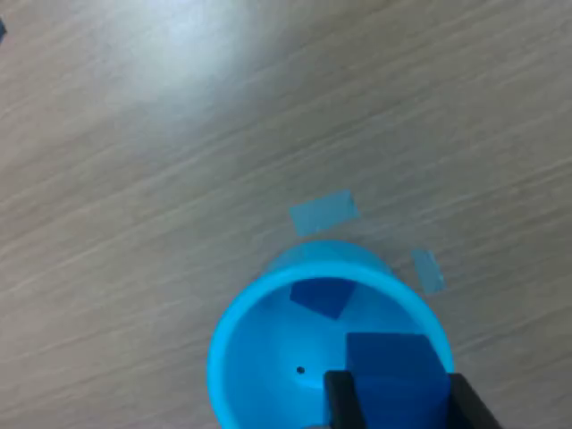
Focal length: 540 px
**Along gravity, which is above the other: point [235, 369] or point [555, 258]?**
point [235, 369]

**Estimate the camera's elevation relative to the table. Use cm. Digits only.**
28.1

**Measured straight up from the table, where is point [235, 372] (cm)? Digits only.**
5.7

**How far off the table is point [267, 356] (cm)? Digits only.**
1.9

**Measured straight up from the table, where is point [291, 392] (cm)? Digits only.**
2.0

